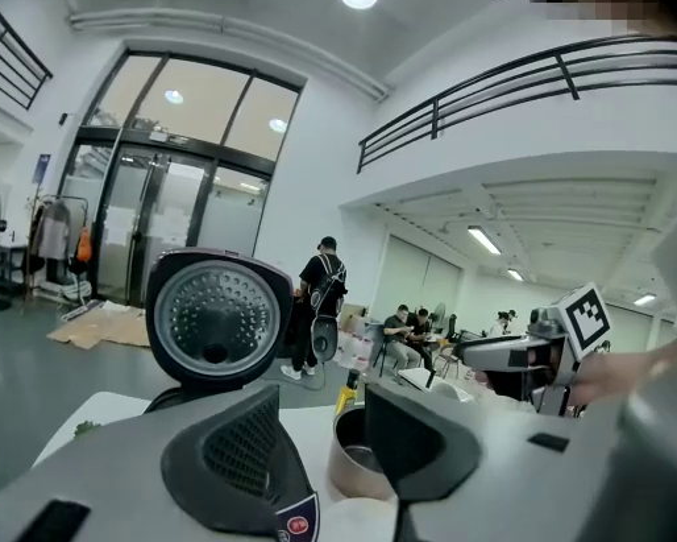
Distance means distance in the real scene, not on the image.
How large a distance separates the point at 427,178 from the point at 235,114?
3069mm

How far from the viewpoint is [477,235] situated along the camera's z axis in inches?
104.26

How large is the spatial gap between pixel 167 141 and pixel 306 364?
3697 mm

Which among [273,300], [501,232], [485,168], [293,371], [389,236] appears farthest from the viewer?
[389,236]

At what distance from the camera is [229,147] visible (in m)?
2.595

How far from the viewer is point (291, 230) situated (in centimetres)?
300.1

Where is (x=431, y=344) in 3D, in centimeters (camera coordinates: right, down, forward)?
(176.2, 135.5, 343.2)

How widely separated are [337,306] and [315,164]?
2.404 m

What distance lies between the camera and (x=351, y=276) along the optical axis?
3571mm

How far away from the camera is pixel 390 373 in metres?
3.053

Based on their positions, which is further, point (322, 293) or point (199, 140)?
point (199, 140)

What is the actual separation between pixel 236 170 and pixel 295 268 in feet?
5.953

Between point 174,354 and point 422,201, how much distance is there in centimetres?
332.6

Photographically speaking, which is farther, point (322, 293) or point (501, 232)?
point (501, 232)

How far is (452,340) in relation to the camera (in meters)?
5.141

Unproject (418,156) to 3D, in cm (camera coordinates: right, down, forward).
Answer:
(88.8, -127.1, 200.6)

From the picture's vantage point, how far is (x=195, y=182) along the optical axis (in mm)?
2420

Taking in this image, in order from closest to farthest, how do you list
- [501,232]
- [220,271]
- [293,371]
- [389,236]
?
[220,271] → [293,371] → [501,232] → [389,236]

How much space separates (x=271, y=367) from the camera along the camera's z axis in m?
2.031

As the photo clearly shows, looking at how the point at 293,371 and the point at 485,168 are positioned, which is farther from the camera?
the point at 293,371

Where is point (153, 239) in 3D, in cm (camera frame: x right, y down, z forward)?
(-264.0, -51.6, 218.5)

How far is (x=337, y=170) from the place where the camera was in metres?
3.245

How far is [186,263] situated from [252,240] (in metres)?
2.929
